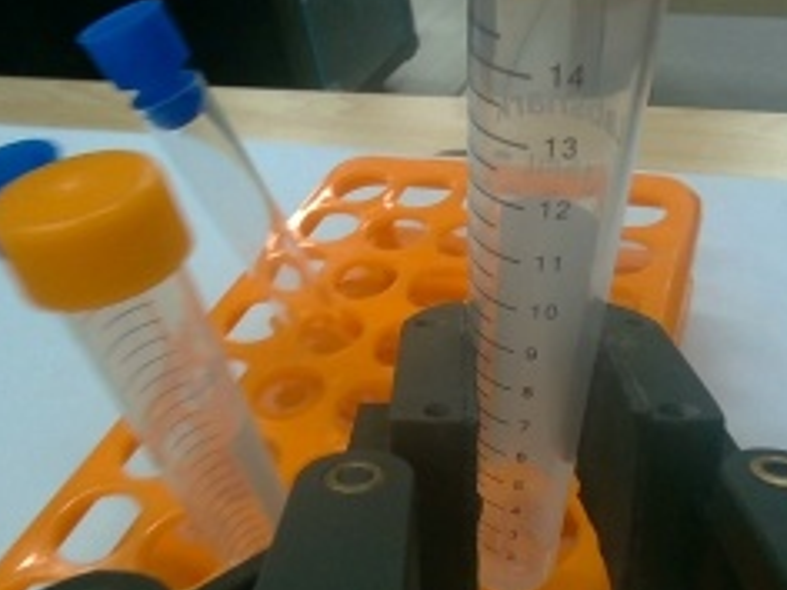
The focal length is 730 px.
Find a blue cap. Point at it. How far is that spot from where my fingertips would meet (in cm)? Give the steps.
Where the fingertips would meet: at (529, 415), depth ≈ 11.2 cm
Blue cap: at (131, 41), depth ≈ 13.1 cm
Ahead = object depth - fingertip depth = 13.1 - 11.2 = 1.9 cm
Right of the fingertips ≈ -7.1 cm
Down from the fingertips ≈ -6.7 cm
Straight-line distance = √(ahead² + right² + down²) = √(1.9² + (-7.1)² + (-6.7)²) = 9.9 cm
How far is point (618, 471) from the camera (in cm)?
8.2
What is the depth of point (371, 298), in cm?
19.7
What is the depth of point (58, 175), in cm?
8.8
